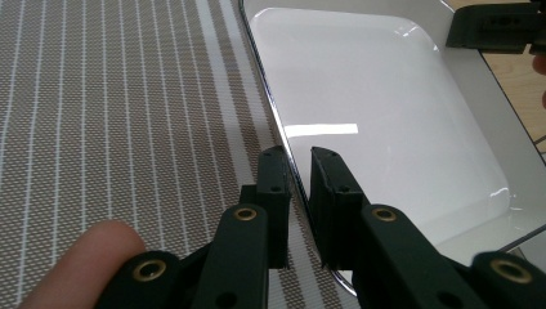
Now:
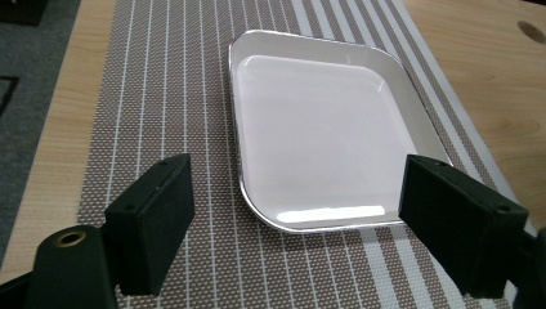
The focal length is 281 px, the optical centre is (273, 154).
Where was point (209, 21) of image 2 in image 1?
out of view
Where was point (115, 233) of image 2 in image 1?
on the gripper
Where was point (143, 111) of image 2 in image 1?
[15, 63]
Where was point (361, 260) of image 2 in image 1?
[229, 180]
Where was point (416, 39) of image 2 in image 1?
out of view
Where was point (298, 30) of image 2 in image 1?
out of view
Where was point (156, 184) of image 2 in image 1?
on the gripper
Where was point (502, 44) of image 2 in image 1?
out of view
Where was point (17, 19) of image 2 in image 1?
out of view
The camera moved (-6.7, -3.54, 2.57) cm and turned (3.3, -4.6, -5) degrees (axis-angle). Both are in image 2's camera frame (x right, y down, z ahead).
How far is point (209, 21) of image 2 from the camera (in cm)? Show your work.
In image 1: out of view, so can't triangulate
Depth by eye ≈ 22.6 cm
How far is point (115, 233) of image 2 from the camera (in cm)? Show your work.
In image 1: it moves with the camera, so can't triangulate
Depth by eye ≈ 6.4 cm
